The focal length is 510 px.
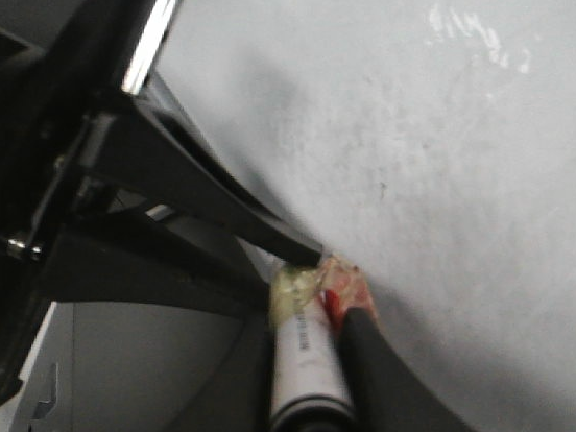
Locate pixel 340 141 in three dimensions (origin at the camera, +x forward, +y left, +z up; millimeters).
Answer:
(233, -24, 34)

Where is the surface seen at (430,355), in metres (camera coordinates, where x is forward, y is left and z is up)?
(0.205, -0.057, -0.056)

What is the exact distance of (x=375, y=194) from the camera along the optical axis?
0.724 feet

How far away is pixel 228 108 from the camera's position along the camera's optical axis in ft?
0.972

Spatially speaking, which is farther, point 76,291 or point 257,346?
point 76,291

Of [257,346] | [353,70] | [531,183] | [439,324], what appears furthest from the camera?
[353,70]

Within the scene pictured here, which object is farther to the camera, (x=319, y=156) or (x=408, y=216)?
(x=319, y=156)

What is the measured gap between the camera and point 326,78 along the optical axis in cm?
23.7

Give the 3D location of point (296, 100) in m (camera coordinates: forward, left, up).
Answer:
(0.252, -0.004, 0.057)

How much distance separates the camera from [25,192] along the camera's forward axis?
14.2 cm

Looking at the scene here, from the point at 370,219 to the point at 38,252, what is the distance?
13.2cm

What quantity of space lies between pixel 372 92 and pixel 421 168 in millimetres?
41

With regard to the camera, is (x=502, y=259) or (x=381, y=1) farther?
(x=381, y=1)

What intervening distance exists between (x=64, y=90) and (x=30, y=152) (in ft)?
0.063

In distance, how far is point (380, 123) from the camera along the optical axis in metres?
0.216

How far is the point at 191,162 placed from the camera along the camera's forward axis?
14.7cm

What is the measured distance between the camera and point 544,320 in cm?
17.2

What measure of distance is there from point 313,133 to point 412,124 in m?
0.055

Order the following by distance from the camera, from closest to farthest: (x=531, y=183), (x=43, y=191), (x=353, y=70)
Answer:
(x=43, y=191)
(x=531, y=183)
(x=353, y=70)

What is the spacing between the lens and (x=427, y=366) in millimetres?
207

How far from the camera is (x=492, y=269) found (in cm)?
18.4

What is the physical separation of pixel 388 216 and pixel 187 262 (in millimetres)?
92

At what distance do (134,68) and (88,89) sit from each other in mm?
16
